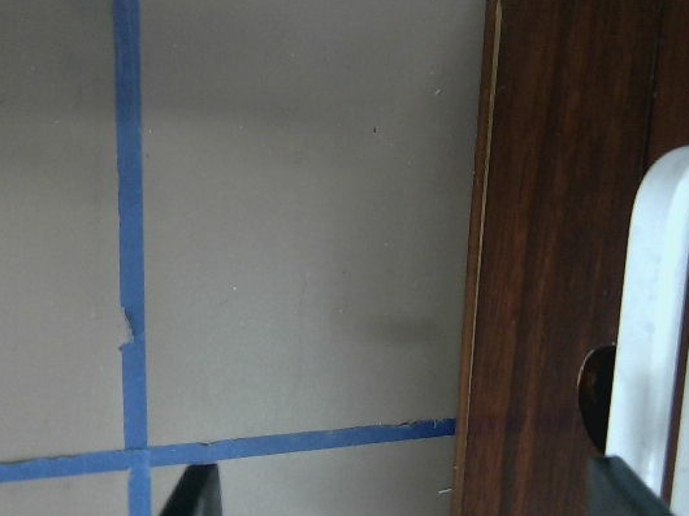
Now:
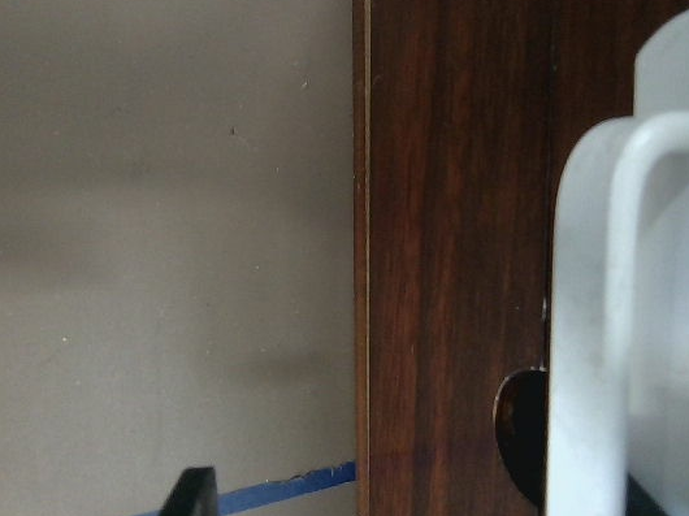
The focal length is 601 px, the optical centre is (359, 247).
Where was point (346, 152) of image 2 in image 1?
[468, 150]
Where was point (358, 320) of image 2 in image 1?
[467, 297]
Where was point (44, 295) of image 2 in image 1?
[223, 253]
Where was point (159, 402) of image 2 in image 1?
[300, 346]
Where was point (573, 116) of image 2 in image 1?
[665, 136]
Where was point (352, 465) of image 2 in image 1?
[453, 421]
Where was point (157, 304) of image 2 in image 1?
[305, 268]
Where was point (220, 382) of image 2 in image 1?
[349, 336]
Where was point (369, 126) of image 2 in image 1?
[491, 129]
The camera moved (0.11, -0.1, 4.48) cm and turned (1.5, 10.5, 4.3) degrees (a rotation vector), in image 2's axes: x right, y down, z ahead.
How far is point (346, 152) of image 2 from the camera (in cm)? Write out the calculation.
In image 1: (468, 150)
Lens distortion: small
Corrected for the turn = (468, 150) rotated by (-1.5, -10.5, -4.3) degrees = (350, 164)
Disparity in y = 164 - 152 = 12 px
Pixels from centre = 164 - 247 = -83 px
Depth = (focal length * move down - pixels from centre * move ahead) / disparity = (601 * (-0.1) - (-83) * 4.48) / 12 = (-60.1 - (-371.84)) / 12 = 311.74 / 12 = 26.0 cm
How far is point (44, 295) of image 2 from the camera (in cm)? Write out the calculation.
In image 1: (223, 253)
Lens distortion: small
Corrected for the turn = (223, 253) rotated by (-1.5, -10.5, -4.3) degrees = (102, 285)
Disparity in x = 102 - 44 = 58 px
Pixels from centre = 102 - 359 = -257 px
Depth = (focal length * move right - pixels from centre * move ahead) / disparity = (601 * 0.11 - (-257) * 4.48) / 58 = (66.11 - (-1151.36)) / 58 = 1217.47 / 58 = 21.0 cm
